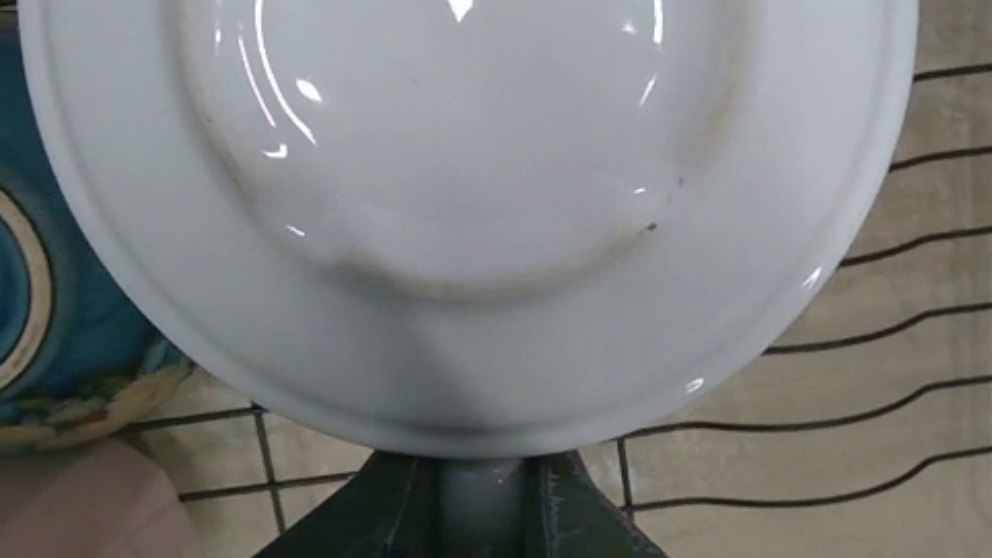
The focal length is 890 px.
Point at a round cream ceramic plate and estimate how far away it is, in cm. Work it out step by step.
Location: (470, 31)
Endpoints: (40, 118), (900, 118)
Apparent size = 900 - 40 = 860 px
True size: about 9.7 cm
Depth = focal length * true size / apparent size = 890 * 9.7 / 860 = 10.0 cm
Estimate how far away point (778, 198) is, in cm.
10.3
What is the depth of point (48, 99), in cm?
9.7
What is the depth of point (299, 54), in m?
0.10
